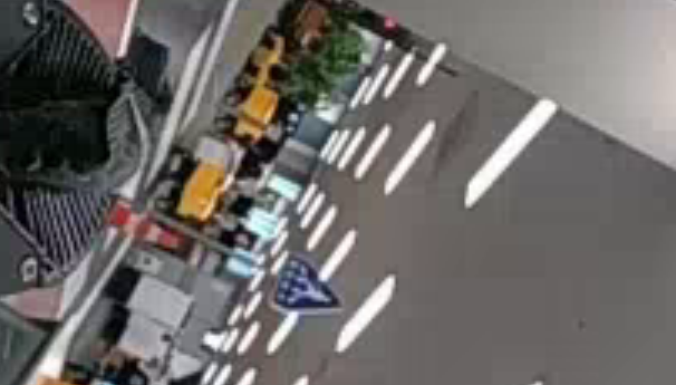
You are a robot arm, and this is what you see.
Q: the surface at x=366, y=343 vs the surface at x=637, y=239, which is further away
A: the surface at x=366, y=343
Q: Of the two, the surface at x=413, y=18 and the surface at x=607, y=169, which one is farther back?
A: the surface at x=607, y=169
Q: How do the surface at x=570, y=323 and the surface at x=533, y=232 compare, which is closer to the camera?
A: the surface at x=570, y=323
Q: What's the z-distance of the surface at x=597, y=242 from the camera?
A: 3.51 metres
Q: How far is the surface at x=366, y=343 located from the surface at x=533, y=232?
A: 2.40 metres
Q: Find the real distance, not the image one, between the surface at x=413, y=18 and the surface at x=570, y=323.
A: 1.66 metres
